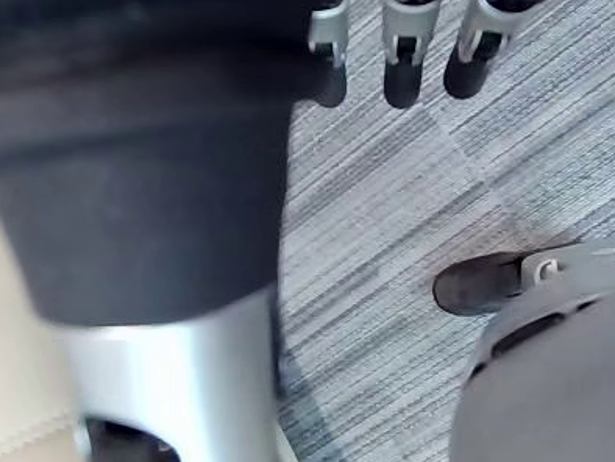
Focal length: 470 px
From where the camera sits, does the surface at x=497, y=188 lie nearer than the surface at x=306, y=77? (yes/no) No
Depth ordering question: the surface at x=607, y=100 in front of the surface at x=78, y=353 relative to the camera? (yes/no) No
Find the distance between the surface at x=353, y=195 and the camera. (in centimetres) Approximately 65.5 cm.
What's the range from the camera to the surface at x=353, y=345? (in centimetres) That's 63.0 cm.
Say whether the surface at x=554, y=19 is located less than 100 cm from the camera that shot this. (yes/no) Yes
